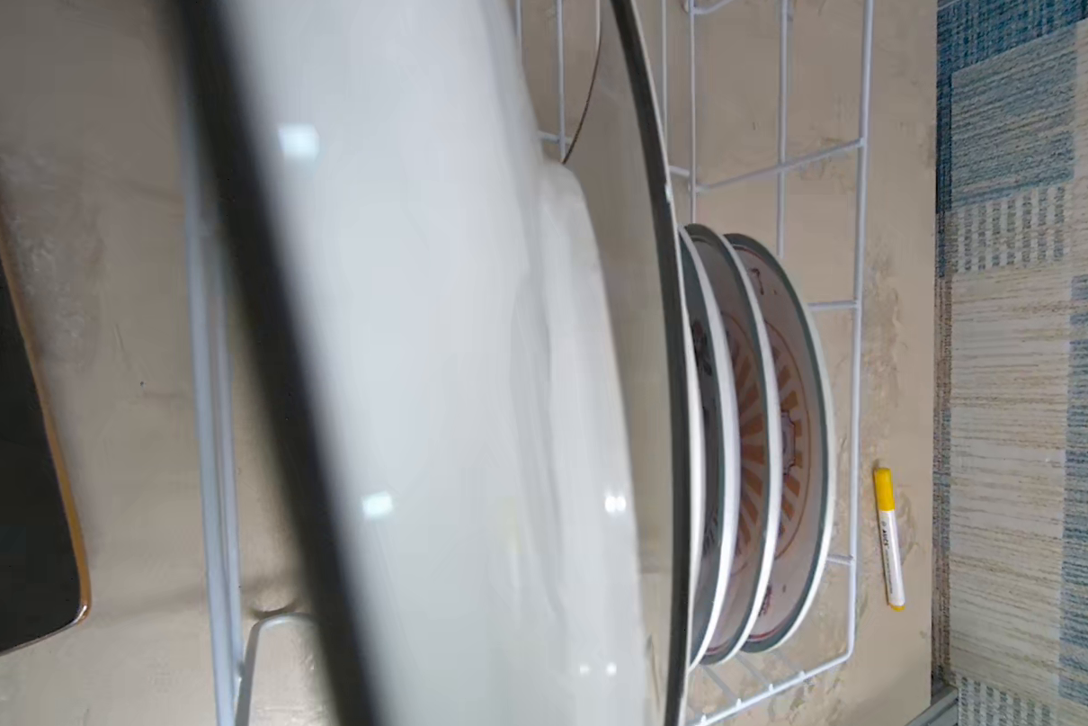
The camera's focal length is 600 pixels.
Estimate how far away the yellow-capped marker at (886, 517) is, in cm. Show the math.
Physical size ≈ 14.4 cm
Opposite edges: (881, 466), (897, 609)
Size in the image = sqrt((897 - 881)^2 + (609 - 466)^2) = 144 px
Distance = focal length * physical size / size in the image = 600 * 14.4 / 144 = 60.0 cm
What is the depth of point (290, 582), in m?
0.29
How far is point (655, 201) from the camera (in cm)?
12.5
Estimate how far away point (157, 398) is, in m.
0.26
